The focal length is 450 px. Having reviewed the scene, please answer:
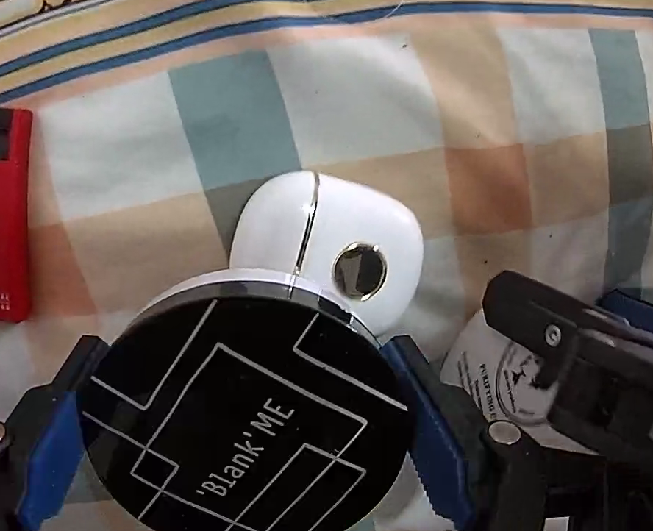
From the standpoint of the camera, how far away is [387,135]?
0.431 feet

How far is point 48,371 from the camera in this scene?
0.127 m

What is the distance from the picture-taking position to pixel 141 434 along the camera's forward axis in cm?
8.8

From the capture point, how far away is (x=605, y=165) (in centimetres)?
14.8

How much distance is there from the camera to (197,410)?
88mm

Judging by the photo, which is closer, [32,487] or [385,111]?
[32,487]

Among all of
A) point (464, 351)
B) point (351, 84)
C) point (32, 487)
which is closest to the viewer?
point (32, 487)

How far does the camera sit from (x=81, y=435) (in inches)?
3.41

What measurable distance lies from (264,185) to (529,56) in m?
0.100

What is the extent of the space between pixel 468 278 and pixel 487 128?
5.0cm

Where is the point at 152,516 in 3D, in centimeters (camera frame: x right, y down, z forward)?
(-3.9, 6.4, 9.4)

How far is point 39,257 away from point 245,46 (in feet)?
0.299

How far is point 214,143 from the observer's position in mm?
124

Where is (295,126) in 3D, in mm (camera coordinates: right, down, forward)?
(-8, -40, 126)

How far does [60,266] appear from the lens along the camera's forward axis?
0.123 metres

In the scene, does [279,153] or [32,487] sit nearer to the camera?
[32,487]

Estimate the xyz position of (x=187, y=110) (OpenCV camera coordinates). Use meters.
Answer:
(-0.039, -0.045, 0.120)

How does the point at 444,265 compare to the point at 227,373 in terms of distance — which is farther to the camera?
the point at 444,265

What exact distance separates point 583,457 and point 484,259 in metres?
0.083

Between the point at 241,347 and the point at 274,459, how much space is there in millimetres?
28

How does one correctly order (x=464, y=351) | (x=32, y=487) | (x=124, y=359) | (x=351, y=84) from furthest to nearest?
(x=464, y=351)
(x=351, y=84)
(x=124, y=359)
(x=32, y=487)

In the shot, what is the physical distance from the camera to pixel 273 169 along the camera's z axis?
0.129 metres

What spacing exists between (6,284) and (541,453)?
150 mm
